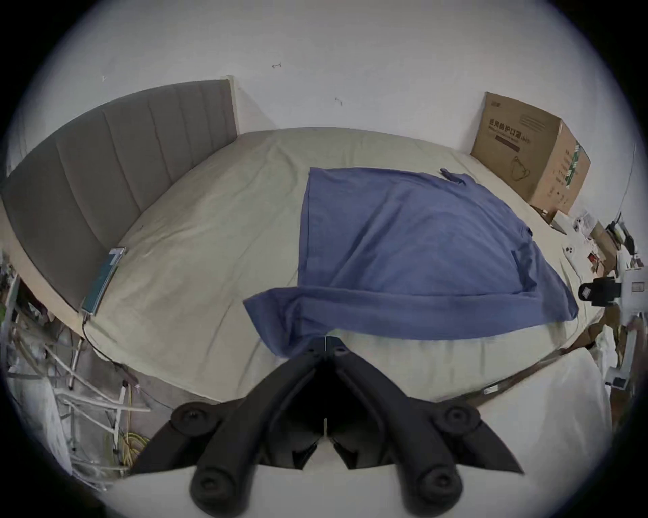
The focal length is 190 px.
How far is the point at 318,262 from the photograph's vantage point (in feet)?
0.847

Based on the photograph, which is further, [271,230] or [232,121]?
[232,121]

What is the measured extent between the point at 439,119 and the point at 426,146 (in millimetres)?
289

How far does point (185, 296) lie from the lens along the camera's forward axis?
21.3cm

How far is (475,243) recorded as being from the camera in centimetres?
28.9

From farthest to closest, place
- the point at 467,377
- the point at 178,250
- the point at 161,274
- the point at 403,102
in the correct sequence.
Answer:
the point at 403,102 > the point at 178,250 > the point at 161,274 > the point at 467,377

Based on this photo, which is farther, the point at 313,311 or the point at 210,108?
the point at 210,108

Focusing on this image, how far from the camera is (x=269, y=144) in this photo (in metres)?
0.662

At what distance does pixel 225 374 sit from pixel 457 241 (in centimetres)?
39.1

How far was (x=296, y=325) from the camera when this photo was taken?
0.185 meters

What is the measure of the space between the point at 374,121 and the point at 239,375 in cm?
120.6

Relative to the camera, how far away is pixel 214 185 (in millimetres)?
427

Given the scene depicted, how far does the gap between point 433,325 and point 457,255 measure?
14.8cm

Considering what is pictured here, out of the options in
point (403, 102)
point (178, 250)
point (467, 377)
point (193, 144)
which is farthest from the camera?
point (403, 102)

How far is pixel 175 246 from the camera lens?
0.276 meters

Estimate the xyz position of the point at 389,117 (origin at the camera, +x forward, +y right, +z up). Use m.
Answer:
(0.850, 0.366, 0.805)

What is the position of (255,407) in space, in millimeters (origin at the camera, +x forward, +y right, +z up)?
(50, -23, -50)

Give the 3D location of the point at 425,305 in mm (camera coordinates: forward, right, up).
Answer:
(201, 117, -53)

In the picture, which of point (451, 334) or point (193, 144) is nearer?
point (451, 334)

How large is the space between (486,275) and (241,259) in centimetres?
38.3

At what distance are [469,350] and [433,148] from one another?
1017 millimetres

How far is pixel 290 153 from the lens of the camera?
0.562m

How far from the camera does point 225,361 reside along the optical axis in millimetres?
163
